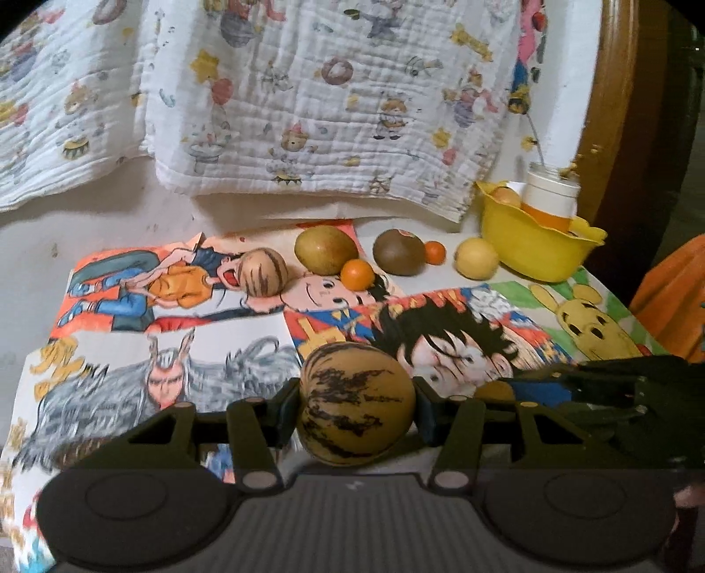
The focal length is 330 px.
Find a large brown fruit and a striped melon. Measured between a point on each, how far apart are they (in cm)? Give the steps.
Large brown fruit: pixel (397, 251), depth ≈ 37.0 cm
Striped melon: pixel (358, 399), depth ≈ 11.3 cm
Gap in the image plane ≈ 10.6 cm
Depth gap = 37.0 − 11.3 = 25.7 cm
Distance = √(gap in the image plane² + depth gap²) = √(10.6² + 25.7²) = 27.8 cm
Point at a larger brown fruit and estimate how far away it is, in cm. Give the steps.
Location: (321, 247)
Opposite edges: (304, 266), (344, 232)
Apparent size = √((344 − 304)² + (266 − 232)²) = 52 px
Actual size ≈ 5.8 cm
Distance from the camera = focal length × actual size / apparent size = 330 × 5.8 / 52 = 36.8 cm
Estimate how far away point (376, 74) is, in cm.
30.7
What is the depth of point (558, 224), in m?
0.389
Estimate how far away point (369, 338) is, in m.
0.295
